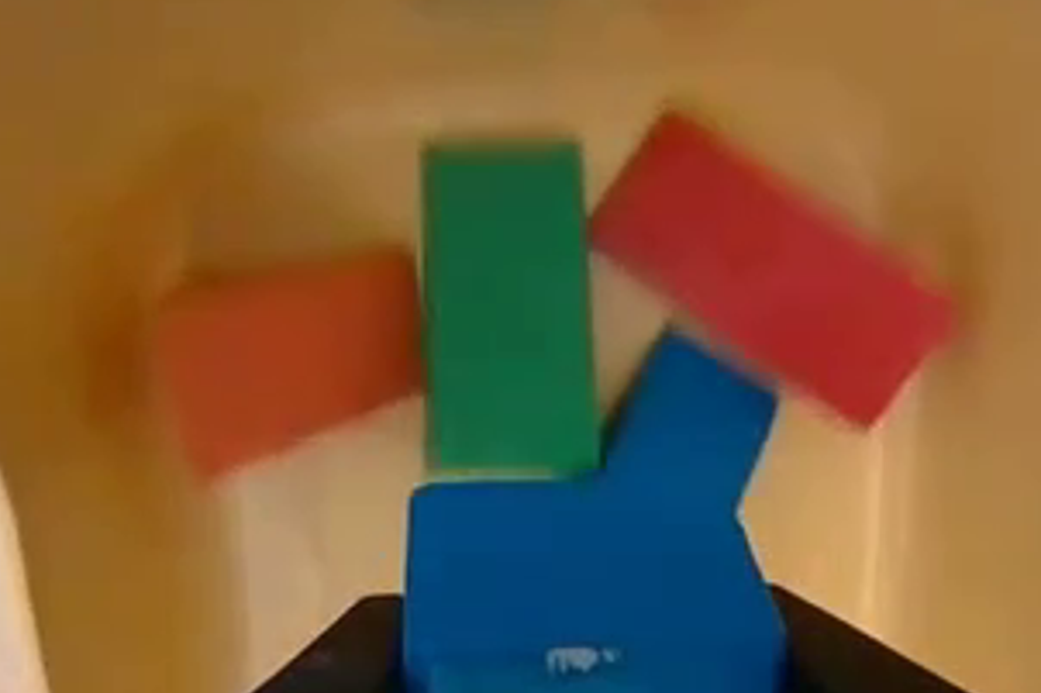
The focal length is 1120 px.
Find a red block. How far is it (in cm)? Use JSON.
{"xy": [722, 236], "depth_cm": 21.7}
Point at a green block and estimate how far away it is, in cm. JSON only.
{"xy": [515, 422], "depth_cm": 20.7}
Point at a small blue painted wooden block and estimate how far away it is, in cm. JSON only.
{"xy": [591, 622], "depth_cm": 8.5}
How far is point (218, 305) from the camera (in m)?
0.194
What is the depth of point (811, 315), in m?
0.219
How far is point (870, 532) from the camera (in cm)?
24.7
